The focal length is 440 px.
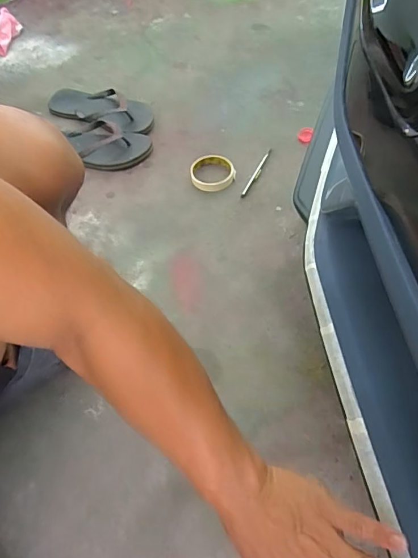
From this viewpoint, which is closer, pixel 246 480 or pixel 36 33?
pixel 246 480

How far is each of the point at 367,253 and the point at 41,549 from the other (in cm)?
53.1

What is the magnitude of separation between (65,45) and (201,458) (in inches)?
46.84

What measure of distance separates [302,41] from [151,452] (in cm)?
97.6

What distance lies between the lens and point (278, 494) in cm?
38.1

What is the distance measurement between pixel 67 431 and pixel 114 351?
386 millimetres

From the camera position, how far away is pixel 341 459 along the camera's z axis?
0.57 meters

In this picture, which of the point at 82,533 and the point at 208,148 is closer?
the point at 82,533

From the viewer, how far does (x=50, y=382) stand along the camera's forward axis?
66.2cm

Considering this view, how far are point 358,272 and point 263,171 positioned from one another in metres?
0.44

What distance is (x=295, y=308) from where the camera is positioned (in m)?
0.69

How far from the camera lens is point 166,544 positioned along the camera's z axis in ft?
1.76

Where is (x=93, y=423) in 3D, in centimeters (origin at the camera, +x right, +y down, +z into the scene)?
(-16.4, 20.6, 62.7)

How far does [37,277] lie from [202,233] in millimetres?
550

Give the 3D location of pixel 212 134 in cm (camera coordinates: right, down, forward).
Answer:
(0.7, -31.0, 94.5)

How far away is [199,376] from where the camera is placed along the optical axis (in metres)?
0.35

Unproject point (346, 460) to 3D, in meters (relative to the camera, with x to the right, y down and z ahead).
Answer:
(0.179, 0.237, 0.574)

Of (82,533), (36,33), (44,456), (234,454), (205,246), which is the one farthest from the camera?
(36,33)

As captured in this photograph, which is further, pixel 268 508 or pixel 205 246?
pixel 205 246

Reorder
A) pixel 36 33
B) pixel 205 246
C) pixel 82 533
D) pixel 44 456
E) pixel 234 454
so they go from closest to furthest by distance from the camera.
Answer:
1. pixel 234 454
2. pixel 82 533
3. pixel 44 456
4. pixel 205 246
5. pixel 36 33

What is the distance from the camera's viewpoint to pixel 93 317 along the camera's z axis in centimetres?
29.6

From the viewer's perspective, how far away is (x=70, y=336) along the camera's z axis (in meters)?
0.29

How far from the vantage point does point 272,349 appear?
0.67 m
